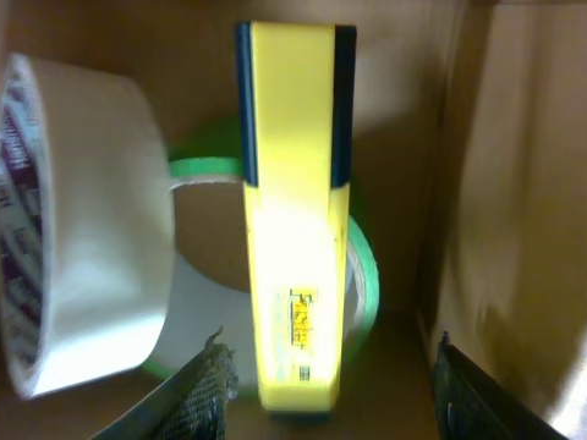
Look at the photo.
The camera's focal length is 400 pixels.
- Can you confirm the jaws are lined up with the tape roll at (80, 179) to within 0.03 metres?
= No
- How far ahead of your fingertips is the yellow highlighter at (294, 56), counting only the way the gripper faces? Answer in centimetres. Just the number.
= 0.5
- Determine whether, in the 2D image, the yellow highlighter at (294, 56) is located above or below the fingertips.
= Above
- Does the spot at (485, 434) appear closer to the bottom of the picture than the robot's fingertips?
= Yes
